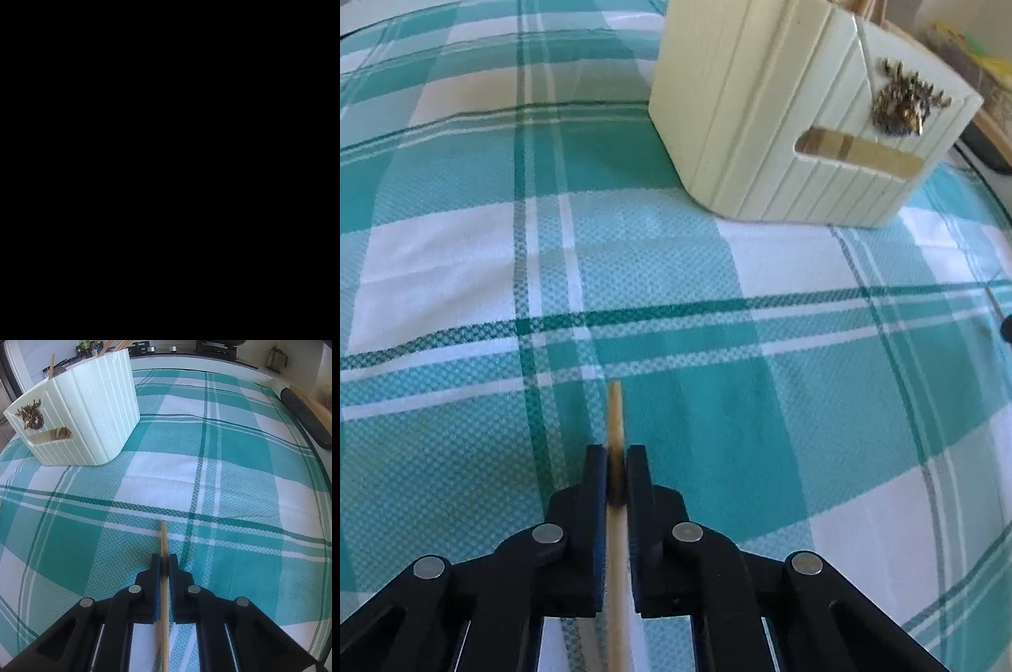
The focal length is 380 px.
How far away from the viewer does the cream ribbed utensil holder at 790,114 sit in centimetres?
13.6 cm.
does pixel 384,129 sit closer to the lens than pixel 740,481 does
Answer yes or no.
No.
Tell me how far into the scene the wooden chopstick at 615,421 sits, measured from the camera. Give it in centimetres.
12.6 cm.
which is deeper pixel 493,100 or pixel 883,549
Pixel 493,100.
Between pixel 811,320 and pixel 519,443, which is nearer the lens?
Pixel 519,443.
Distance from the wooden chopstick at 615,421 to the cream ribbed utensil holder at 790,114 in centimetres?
13.9 cm.
